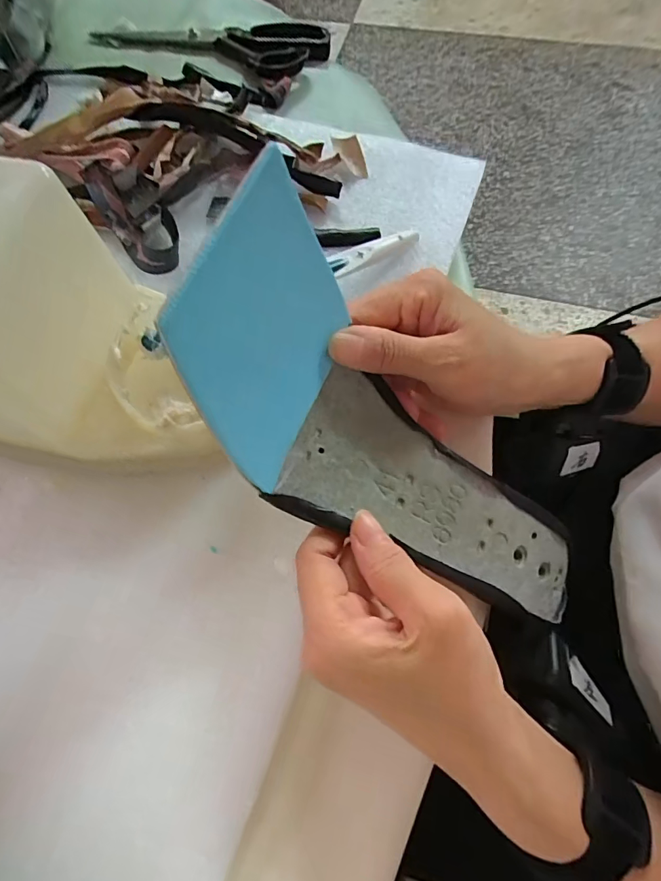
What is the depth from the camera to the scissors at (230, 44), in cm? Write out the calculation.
Edge pixels: (91, 42), (329, 32)
Physical span parallel to the image plane ≈ 21.2 cm
Span in the image = √((329 - 91)² + (42 - 32)²) = 238 px
Focal length ≈ 460 px
Distance from the camera = focal length · physical span / span in the image = 460 · 21.2 / 238 = 41.0 cm
